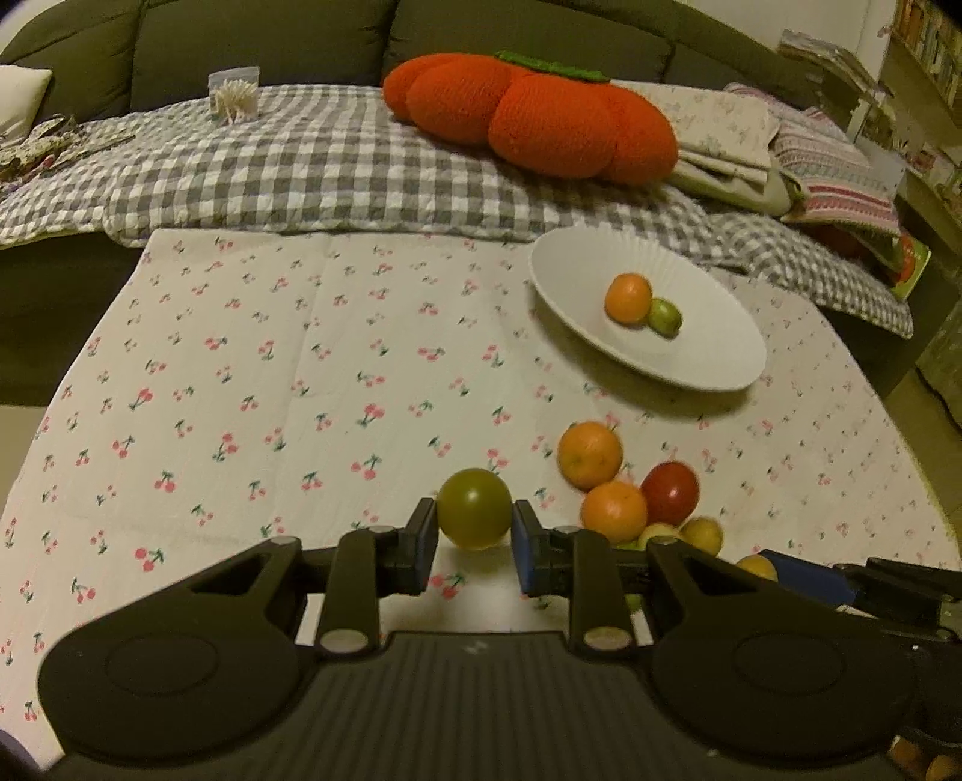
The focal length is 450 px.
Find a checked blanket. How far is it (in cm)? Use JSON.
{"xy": [313, 163], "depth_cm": 36.0}
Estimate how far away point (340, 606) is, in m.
0.070
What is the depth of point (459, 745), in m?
0.041
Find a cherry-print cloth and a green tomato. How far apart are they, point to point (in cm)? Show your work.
Cherry-print cloth: pixel (271, 391), depth ≈ 25.0 cm
Green tomato: pixel (474, 508), depth ≈ 14.4 cm
Difference across the image ≈ 12.9 cm
Depth difference = 25.0 − 14.4 = 10.6 cm
Straight-line distance = √(difference across the image² + depth difference²) = √(12.9² + 10.6²) = 16.7 cm
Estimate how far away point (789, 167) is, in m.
0.543
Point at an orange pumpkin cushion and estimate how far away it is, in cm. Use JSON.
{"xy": [542, 115], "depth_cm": 35.2}
